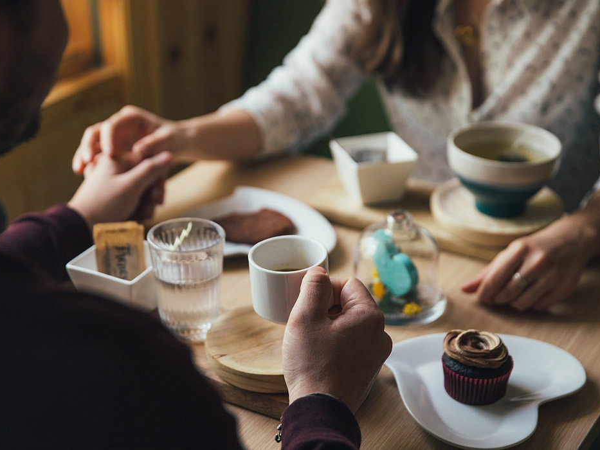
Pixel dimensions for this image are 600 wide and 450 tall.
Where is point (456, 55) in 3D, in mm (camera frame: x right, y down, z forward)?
(359, -390, 1526)

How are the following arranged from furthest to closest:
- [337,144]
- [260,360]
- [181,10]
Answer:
[181,10] → [337,144] → [260,360]

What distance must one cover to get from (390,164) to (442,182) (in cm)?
58

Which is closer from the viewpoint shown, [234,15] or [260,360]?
[260,360]

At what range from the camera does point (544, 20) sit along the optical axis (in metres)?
1.48

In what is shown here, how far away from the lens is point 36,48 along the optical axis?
63 centimetres

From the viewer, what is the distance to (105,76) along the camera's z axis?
219cm

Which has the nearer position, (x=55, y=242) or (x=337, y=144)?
(x=55, y=242)

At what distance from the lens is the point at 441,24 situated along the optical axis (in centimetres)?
151

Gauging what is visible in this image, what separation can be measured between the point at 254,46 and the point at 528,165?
188cm

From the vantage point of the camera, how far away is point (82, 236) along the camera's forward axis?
110cm

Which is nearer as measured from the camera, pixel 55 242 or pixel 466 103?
pixel 55 242

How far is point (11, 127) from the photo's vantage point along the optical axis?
65cm

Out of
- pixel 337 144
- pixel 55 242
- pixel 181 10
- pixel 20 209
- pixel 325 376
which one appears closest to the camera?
pixel 325 376

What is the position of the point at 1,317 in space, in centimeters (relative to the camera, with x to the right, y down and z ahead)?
(-21, 6, 46)

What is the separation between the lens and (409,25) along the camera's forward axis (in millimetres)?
1558

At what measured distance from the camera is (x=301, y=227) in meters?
1.23

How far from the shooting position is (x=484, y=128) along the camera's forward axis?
126 cm

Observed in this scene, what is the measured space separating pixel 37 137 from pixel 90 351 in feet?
5.48

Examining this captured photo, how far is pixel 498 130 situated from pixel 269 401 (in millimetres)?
725

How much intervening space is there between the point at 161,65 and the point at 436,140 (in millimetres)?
1110

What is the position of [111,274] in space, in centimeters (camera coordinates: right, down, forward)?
(-28, 7, 99)

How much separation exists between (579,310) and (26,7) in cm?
87
